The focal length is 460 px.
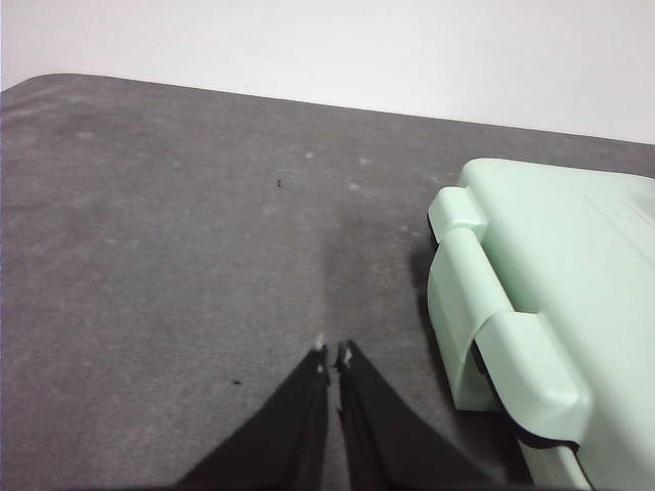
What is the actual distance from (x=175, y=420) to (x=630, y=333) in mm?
210

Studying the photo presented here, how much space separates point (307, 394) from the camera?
0.092 metres

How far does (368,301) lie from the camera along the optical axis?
1.073 ft

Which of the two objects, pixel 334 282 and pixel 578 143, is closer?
pixel 334 282

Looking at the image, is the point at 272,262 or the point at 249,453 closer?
the point at 249,453

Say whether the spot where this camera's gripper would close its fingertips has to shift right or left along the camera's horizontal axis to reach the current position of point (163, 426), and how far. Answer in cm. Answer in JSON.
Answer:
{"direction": "left", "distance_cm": 8.5}

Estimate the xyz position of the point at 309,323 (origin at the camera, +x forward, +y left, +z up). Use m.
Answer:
(0.301, 0.017, -0.050)

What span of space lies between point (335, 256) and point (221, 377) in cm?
14.3

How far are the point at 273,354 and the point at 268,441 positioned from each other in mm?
202

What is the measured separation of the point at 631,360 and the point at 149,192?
0.373 m

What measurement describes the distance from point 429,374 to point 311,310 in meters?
0.086

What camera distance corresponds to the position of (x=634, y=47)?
0.662 metres

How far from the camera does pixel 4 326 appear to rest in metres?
0.267

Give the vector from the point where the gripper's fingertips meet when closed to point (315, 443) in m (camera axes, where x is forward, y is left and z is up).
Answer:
(-0.027, 0.005, -0.011)

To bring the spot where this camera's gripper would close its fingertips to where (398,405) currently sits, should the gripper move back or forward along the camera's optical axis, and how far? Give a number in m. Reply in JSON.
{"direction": "back", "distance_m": 0.036}

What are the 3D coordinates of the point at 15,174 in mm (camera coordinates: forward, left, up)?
(408, 279, 63)

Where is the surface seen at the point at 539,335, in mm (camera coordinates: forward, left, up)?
(198, -87, -38)

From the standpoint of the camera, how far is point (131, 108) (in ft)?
1.886

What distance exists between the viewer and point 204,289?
315 mm

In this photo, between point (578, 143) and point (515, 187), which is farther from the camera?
point (578, 143)

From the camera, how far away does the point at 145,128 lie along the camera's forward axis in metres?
0.529

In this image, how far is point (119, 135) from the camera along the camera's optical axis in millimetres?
503

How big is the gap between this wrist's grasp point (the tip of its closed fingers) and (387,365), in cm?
16.4

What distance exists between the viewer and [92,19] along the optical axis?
0.617 m

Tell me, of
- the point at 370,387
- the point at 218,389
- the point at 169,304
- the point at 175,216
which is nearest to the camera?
the point at 370,387

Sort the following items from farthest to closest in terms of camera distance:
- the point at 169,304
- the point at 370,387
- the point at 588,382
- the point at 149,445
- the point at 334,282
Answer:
1. the point at 334,282
2. the point at 169,304
3. the point at 149,445
4. the point at 588,382
5. the point at 370,387

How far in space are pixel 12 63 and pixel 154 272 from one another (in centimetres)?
52.8
